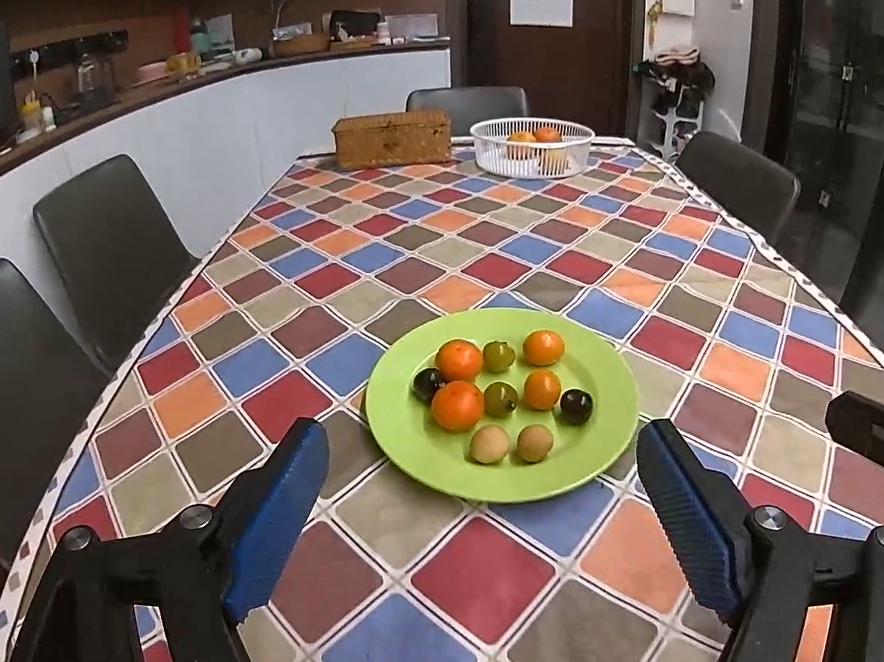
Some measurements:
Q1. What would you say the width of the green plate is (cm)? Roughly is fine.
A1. 21 cm

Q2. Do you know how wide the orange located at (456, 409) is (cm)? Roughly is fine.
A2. 4 cm

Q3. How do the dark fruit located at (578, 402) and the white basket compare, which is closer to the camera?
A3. the dark fruit

